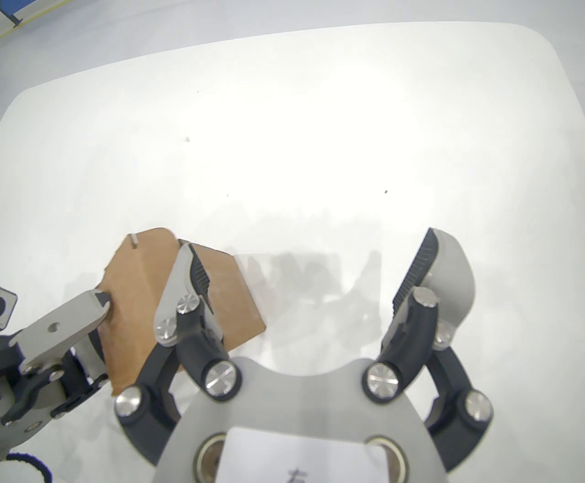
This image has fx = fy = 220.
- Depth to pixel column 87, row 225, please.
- ~270 millimeters
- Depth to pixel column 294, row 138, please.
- ~255 millimeters
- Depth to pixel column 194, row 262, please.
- ~102 millimeters
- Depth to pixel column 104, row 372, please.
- ~161 millimeters
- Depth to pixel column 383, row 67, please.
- ~261 millimeters
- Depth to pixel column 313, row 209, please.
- ~227 millimeters
